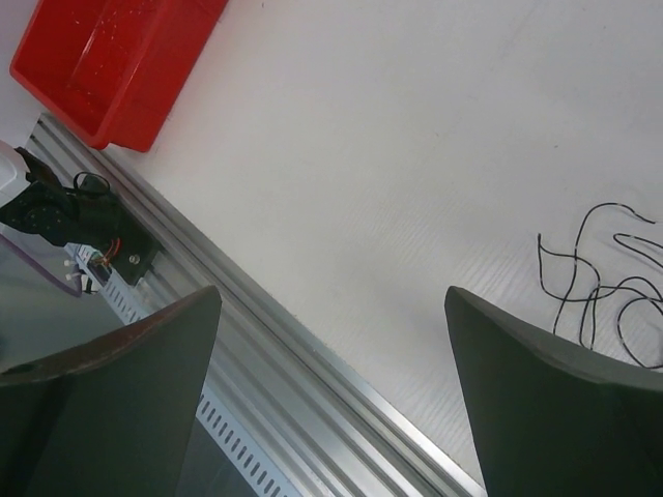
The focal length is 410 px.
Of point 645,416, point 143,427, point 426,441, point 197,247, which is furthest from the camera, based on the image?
point 197,247

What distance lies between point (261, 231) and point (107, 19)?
48.2 centimetres

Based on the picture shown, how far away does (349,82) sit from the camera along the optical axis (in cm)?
42.3

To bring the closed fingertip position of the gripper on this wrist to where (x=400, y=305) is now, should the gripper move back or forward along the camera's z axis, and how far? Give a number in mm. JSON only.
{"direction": "forward", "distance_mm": 218}

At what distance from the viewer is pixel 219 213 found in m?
0.480

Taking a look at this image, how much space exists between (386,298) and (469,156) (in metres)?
0.147

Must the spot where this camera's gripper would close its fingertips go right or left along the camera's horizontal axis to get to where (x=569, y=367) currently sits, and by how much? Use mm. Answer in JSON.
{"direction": "right", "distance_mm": 47}

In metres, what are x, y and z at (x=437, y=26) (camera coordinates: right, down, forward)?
(0.102, -0.220, 0.388)

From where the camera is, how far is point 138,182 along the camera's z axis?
0.556 metres

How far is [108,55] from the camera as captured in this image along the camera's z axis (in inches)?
24.35

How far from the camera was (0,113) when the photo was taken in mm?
660

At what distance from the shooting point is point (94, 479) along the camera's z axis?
0.249ft

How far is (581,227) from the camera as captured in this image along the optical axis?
308 millimetres

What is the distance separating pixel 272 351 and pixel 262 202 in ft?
0.536

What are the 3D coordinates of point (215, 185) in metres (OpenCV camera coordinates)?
(-0.141, -0.082, 0.489)

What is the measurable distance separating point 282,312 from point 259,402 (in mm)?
97

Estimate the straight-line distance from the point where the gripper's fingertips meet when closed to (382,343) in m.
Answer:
0.235

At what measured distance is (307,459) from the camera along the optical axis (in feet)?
1.269

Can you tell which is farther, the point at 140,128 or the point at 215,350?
the point at 140,128

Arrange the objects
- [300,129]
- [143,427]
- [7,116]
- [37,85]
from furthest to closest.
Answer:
1. [7,116]
2. [37,85]
3. [300,129]
4. [143,427]

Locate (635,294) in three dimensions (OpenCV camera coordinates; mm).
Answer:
(220, 30, 290)

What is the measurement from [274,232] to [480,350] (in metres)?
0.346

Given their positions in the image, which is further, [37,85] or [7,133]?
[7,133]

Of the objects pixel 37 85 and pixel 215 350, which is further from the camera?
pixel 37 85

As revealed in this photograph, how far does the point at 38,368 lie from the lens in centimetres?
7.7

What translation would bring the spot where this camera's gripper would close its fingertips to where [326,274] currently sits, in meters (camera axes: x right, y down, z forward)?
(-0.005, 0.003, 0.255)

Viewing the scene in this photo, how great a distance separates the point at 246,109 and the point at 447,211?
276 mm
